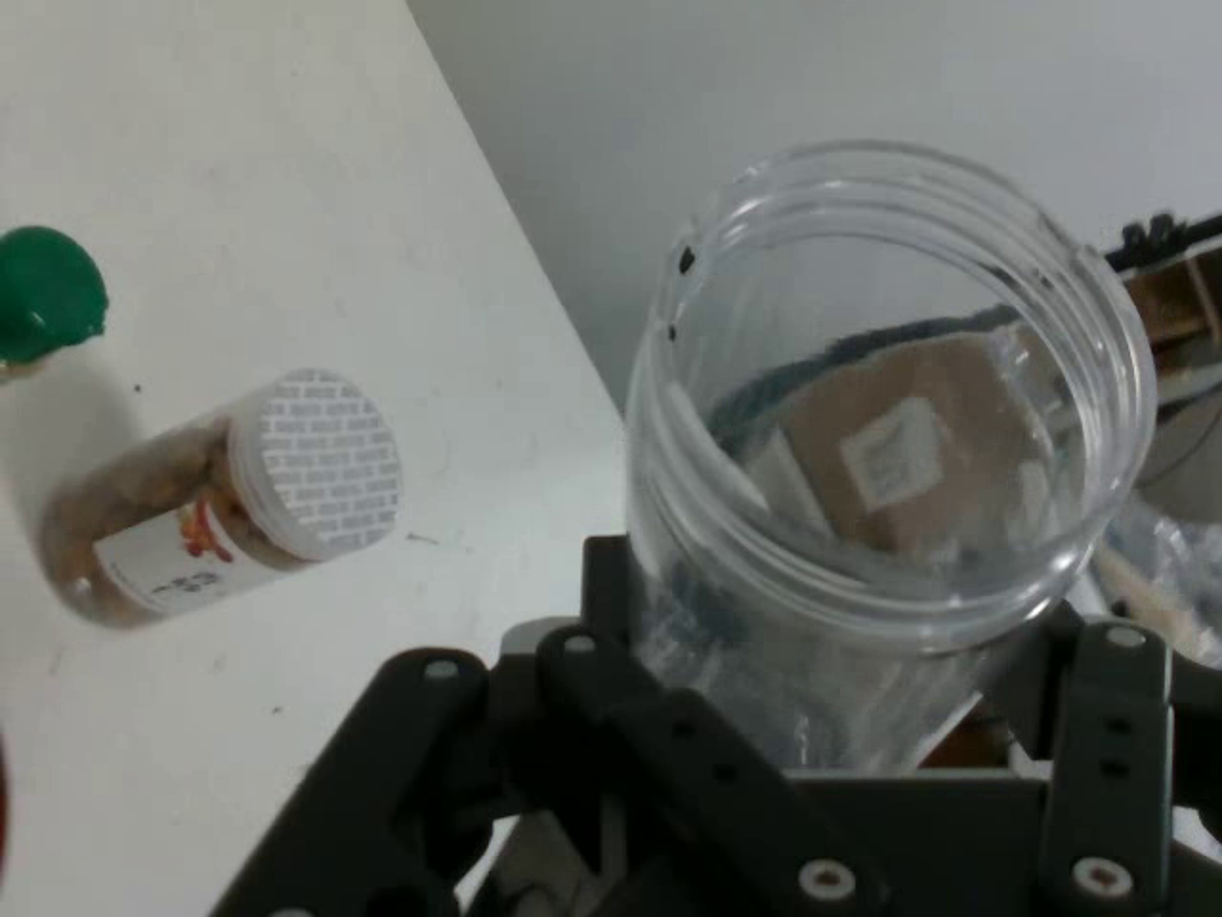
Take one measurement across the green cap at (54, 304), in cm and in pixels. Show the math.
Real span ≈ 3.6 cm
Opposite edges: (54, 230), (54, 352)
Apparent span = 352 − 230 = 122 px
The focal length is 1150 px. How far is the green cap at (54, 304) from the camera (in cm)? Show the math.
Distance from the camera = focal length × real span ÷ apparent span = 1150 × 3.6 ÷ 122 = 33.9 cm
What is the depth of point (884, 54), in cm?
93.4
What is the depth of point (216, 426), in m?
0.384
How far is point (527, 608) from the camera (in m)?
0.657
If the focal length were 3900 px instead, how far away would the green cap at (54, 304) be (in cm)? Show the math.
Distance from the camera = focal length × real span ÷ apparent span = 3900 × 3.6 ÷ 122 = 115.1 cm
